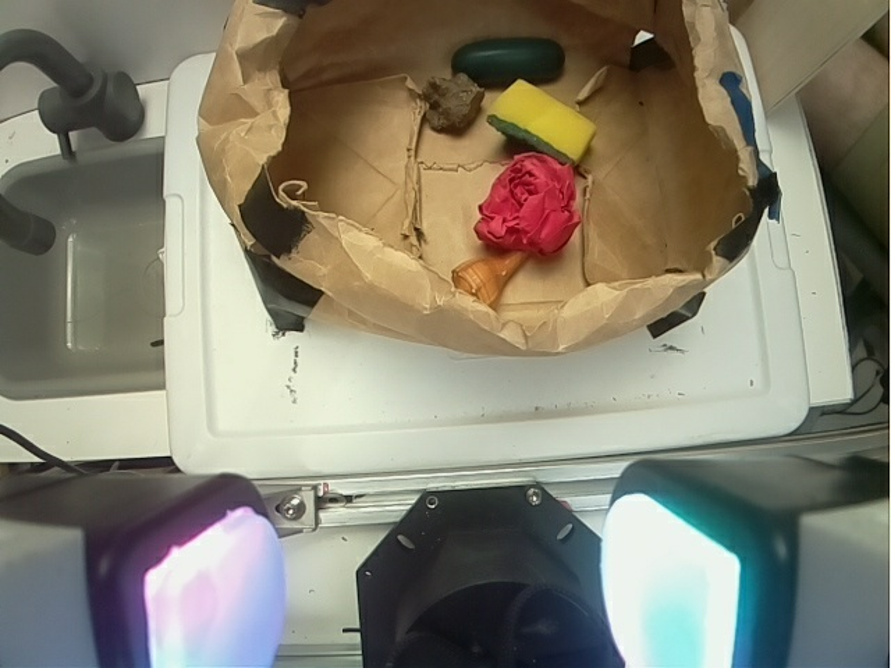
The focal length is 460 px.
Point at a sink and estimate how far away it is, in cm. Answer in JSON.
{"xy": [77, 279], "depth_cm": 38.1}
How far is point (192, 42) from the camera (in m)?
0.31
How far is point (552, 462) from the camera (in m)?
0.28
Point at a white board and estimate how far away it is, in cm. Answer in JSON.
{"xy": [461, 402], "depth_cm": 28.7}
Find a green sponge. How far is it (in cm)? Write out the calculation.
Position in the image: (542, 120)
Edges: (497, 99), (589, 145)
Apparent size = √((589 - 497)² + (145 - 99)²) = 103 px
True size ≈ 6.0 cm
Depth = focal length · true size / apparent size = 460 · 6.0 / 103 = 26.8 cm
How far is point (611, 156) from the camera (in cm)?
29.0
